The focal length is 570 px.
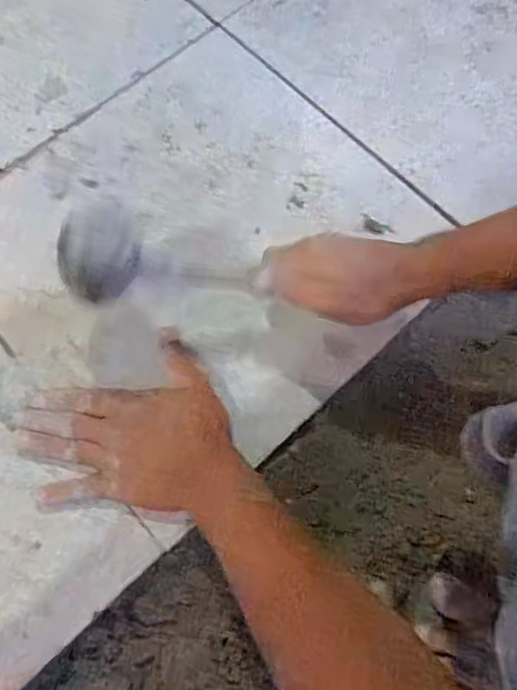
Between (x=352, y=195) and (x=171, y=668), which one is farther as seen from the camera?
(x=352, y=195)

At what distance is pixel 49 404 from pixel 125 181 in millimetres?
238

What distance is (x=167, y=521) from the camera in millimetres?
487

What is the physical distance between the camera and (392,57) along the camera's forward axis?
615 millimetres

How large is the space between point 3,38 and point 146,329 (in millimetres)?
411

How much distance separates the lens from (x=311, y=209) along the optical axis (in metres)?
0.565

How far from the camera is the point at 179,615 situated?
0.506 m

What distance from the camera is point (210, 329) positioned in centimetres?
53.3

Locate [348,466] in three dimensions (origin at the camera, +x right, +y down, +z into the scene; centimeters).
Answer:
(8.6, 11.3, 54.9)

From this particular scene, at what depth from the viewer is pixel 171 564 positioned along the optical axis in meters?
0.491

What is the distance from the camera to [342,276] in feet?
1.359

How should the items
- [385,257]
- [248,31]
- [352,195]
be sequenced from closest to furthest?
[385,257]
[352,195]
[248,31]

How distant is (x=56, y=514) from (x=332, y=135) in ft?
1.479

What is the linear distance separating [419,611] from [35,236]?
0.492 meters

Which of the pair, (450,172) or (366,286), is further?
(450,172)

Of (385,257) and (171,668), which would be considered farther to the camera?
(171,668)

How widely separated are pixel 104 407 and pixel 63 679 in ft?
0.717

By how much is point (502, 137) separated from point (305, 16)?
10.50 inches

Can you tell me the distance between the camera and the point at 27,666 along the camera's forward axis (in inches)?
18.19

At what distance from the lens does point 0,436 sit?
50.7cm

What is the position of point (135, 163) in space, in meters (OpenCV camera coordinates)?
(-0.129, -0.192, 0.585)

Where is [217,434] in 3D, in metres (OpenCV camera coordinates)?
(-0.033, 0.071, 0.469)

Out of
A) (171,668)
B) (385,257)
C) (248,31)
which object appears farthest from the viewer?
(248,31)
